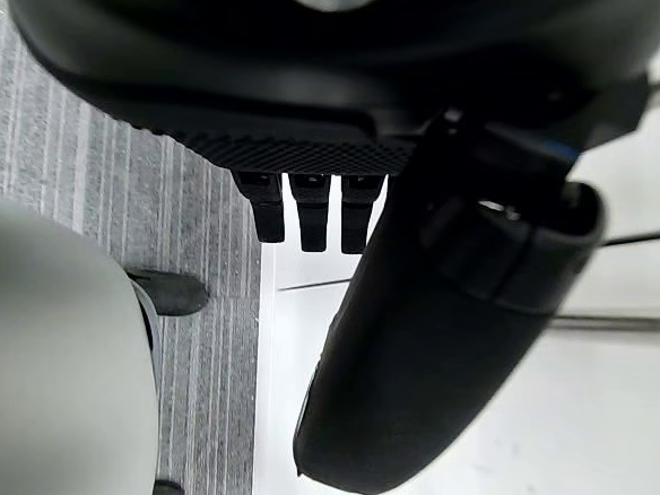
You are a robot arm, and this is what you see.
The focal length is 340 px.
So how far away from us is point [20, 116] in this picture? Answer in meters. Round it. 0.50 m
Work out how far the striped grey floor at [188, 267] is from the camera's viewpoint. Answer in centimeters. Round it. 55 cm
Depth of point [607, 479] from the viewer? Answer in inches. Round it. 4 in
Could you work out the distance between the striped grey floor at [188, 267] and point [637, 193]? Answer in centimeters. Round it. 56 cm
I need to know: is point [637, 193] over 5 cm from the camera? yes
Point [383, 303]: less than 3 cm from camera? no
